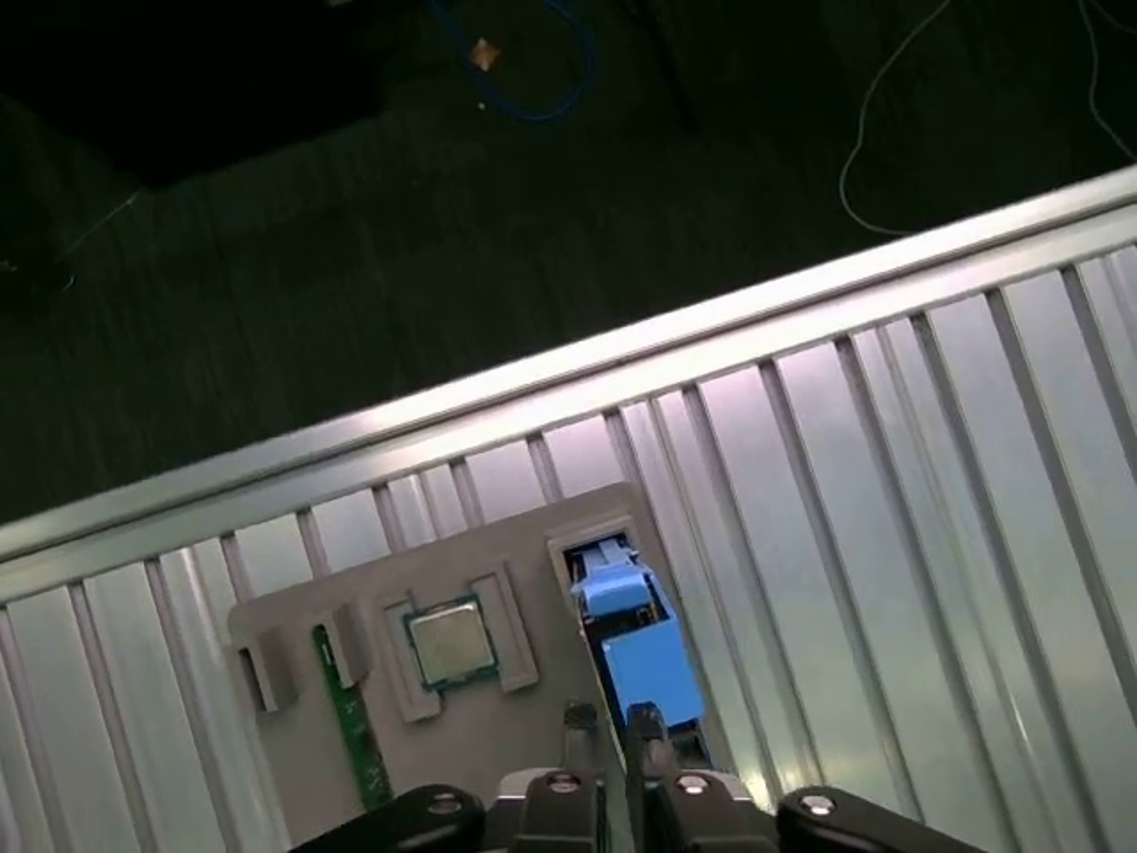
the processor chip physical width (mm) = 34
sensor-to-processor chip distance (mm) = 317
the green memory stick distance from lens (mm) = 307
